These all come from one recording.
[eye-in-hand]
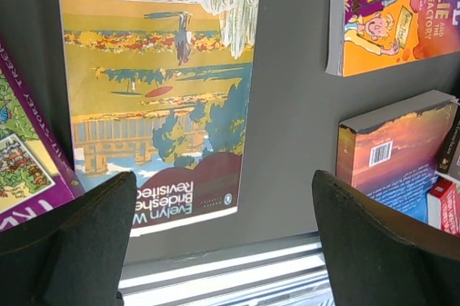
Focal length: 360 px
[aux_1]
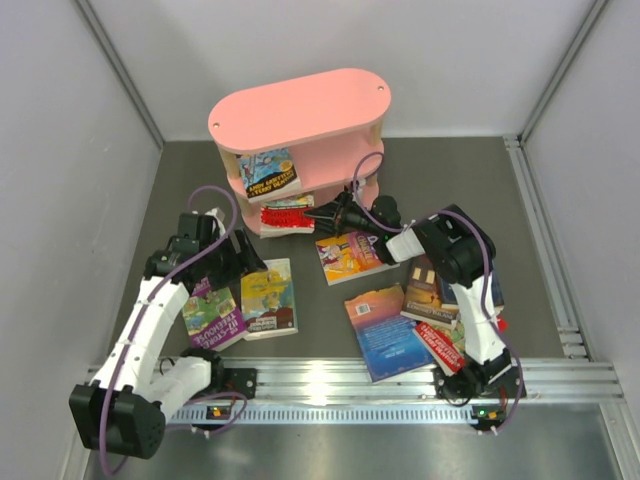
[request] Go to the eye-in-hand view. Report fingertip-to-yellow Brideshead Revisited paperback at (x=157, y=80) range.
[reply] The gap from the gripper tips to the yellow Brideshead Revisited paperback at (x=157, y=80) is around 108 mm.
